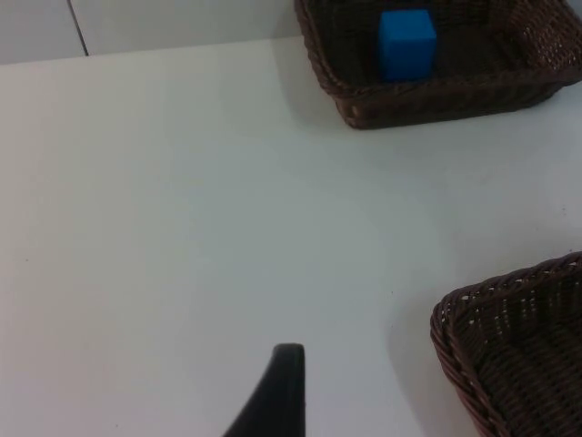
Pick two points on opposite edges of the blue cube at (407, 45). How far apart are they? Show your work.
Physical size ≈ 5.7 cm
Opposite edges: (378, 45), (435, 45)
Size in the image = 435 - 378 = 57 px
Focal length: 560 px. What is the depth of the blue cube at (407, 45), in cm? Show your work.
Distance from the camera = focal length × physical size / size in the image = 560 × 5.7 / 57 = 56.0 cm
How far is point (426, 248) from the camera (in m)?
0.505
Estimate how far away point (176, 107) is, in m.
0.607
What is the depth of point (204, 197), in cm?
53.5
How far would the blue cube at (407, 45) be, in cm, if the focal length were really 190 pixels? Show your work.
Distance from the camera = focal length × physical size / size in the image = 190 × 5.7 / 57 = 19.0 cm
